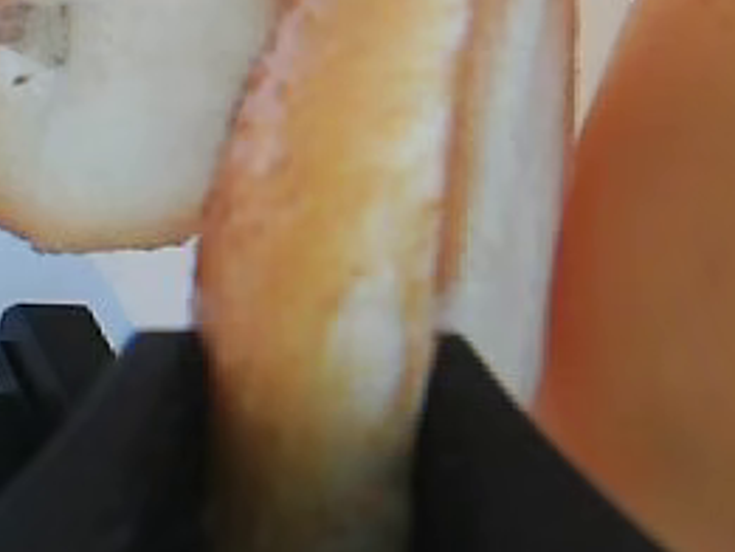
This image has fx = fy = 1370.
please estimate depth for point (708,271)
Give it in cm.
~16.5 centimeters
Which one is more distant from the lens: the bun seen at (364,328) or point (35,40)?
Point (35,40)
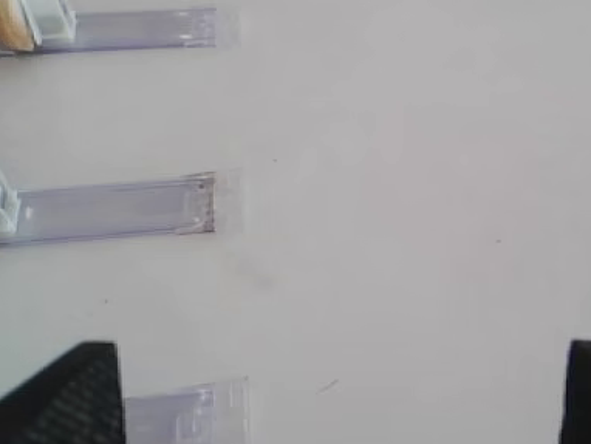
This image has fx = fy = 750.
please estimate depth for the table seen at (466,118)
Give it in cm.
~44.1 centimeters
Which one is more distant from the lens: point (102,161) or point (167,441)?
Point (102,161)
